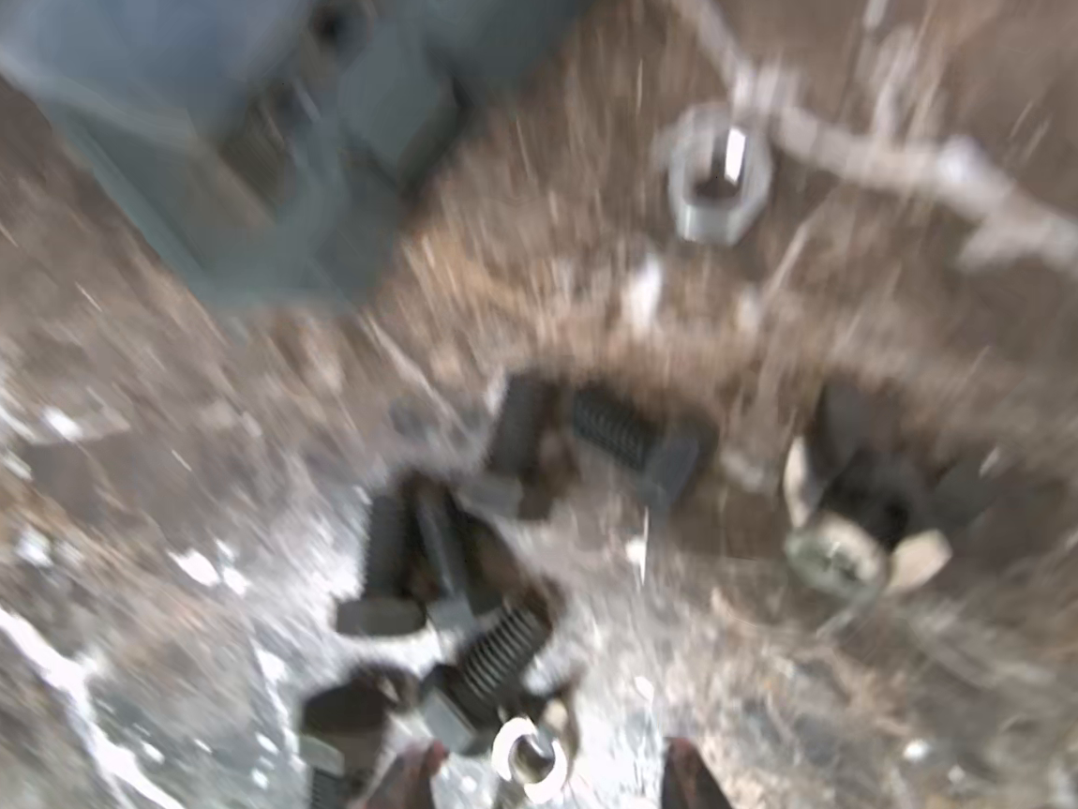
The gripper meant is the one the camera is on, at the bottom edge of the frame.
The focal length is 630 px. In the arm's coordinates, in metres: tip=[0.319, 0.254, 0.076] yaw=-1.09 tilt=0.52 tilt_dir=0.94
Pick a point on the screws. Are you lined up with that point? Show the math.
Screws: pixel (493, 657)
Going straight down, the gripper lands at: (610, 640)
Error right in the picture ≈ -0.026 m
Error up in the picture ≈ -0.002 m
Picture right, in the arm's axes = (cos(yaw), sin(yaw)) = (cos(-1.09), sin(-1.09)) = (0.462, -0.887)
Picture up, in the arm's axes = (-sin(yaw), cos(yaw)) = (0.887, 0.462)
Move = error right × picture right + error up × picture up = -0.026 × (0.462, -0.887) + (-0.002) × (0.887, 0.462) = (-0.014, 0.022) m
New position = tip + move = (0.319, 0.254) + (-0.014, 0.022) = (0.305, 0.276) m
Distance to move = √((-0.014)² + 0.022²) = 0.026 m
Lined up (within 0.02 m)? 0.026 ≥ 0.02, so no
